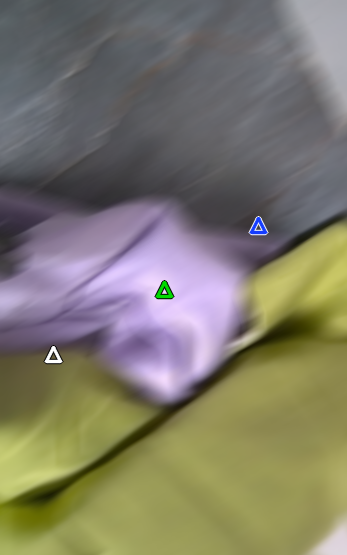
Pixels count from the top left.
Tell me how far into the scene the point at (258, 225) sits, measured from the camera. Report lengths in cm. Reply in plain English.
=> The depth is 16.2 centimeters.
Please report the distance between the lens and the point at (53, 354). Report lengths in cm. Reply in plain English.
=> Around 12.9 centimeters.
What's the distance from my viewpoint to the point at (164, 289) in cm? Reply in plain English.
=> Somewhere near 12.4 centimeters.
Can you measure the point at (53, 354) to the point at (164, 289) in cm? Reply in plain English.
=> roughly 5.2 centimeters
